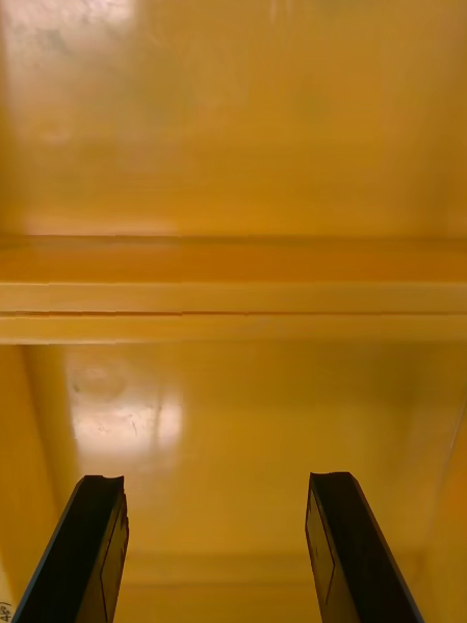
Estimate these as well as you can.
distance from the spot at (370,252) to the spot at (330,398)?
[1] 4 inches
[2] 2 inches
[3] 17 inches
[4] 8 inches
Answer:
1
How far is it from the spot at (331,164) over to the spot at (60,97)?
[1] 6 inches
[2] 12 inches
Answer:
1
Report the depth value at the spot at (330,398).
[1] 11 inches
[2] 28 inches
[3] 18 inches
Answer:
1
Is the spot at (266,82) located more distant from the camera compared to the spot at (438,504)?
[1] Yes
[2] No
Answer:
2
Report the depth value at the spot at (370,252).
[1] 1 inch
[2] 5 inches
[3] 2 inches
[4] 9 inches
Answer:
4
